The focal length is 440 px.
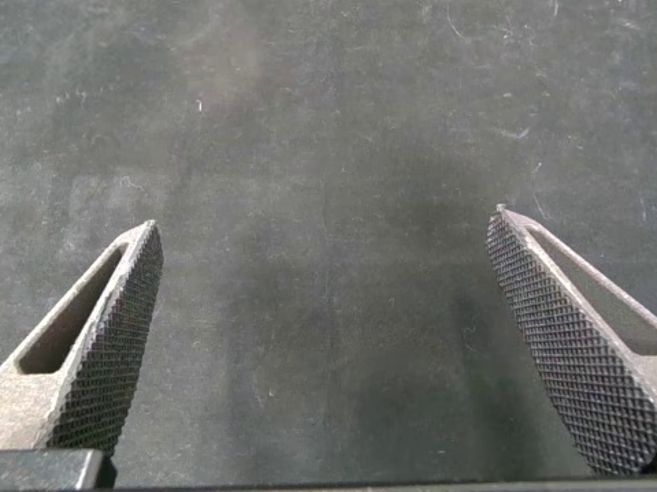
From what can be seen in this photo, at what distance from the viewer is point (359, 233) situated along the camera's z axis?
0.664 feet

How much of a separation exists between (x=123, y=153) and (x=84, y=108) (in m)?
0.04

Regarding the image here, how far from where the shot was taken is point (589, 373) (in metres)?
0.09

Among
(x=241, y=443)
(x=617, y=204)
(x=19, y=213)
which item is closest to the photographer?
(x=241, y=443)

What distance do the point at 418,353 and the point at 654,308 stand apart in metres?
0.11

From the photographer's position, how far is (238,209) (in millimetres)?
203

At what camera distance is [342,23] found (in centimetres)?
25.5

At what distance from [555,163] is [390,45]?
0.352 feet

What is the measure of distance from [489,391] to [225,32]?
0.23 meters

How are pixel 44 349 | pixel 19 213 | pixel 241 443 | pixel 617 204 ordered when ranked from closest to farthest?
pixel 44 349, pixel 241 443, pixel 19 213, pixel 617 204

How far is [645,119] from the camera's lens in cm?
24.4

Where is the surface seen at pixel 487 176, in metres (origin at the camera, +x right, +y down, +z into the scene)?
(0.076, -0.033, 0.220)

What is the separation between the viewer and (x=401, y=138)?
8.81 inches

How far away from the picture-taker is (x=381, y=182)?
0.21 m

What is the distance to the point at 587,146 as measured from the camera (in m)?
0.23

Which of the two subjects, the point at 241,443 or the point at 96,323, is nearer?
the point at 96,323

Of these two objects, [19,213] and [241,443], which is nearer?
[241,443]

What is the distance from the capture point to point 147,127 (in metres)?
0.22

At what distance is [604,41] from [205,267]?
0.25 meters

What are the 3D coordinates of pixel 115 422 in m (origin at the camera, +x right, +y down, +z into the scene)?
(-0.043, 0.036, 0.086)

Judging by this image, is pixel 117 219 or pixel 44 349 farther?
pixel 117 219

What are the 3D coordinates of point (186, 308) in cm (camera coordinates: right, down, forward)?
(-6.1, 2.7, 18.6)

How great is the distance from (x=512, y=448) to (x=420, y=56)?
0.650 feet
